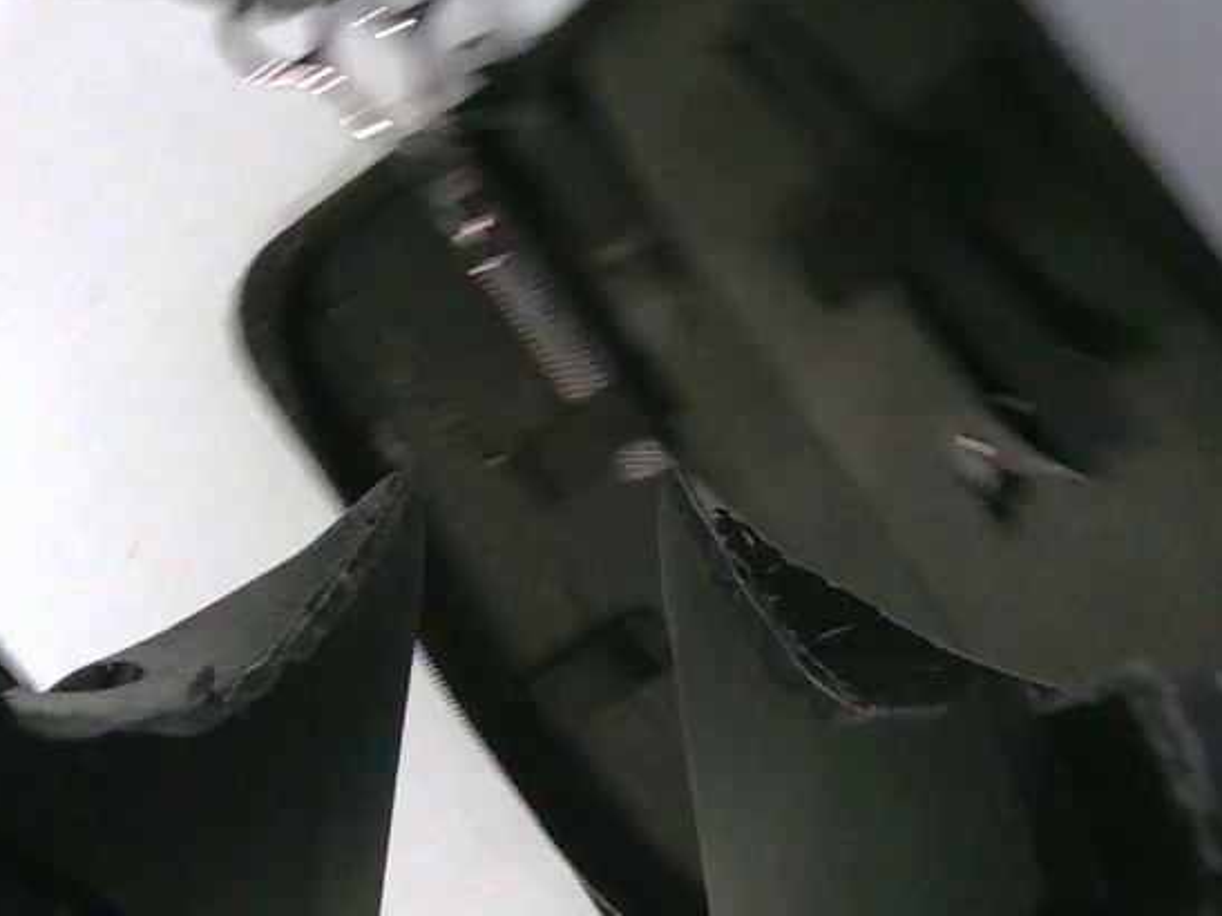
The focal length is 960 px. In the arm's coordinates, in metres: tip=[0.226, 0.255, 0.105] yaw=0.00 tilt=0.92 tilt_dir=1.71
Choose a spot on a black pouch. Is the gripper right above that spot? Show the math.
Black pouch: at (867, 291)
Spot straight below the gripper: (604, 462)
Gap right in the picture ≈ 0.061 m
Gap up in the picture ≈ 0.040 m
Picture right, in the arm's axes = (cos(yaw), sin(yaw)) = (cos(0.00), sin(0.00)) = (1.000, 0.000)
Picture up, in the arm's axes = (-sin(yaw), cos(yaw)) = (0.000, 1.000)
Move = gap right * picture right + gap up * picture up = 0.061 * (1.000, 0.000) + 0.040 * (0.000, 1.000) = (0.061, 0.040) m
Goal = tip + move = (0.226, 0.255) + (0.061, 0.040) = (0.287, 0.295) m
Length of the move = sqrt(0.061^2 + 0.040^2) = 0.073 m
Lined up (within 0.02 m)? 0.073 >= 0.02, so no
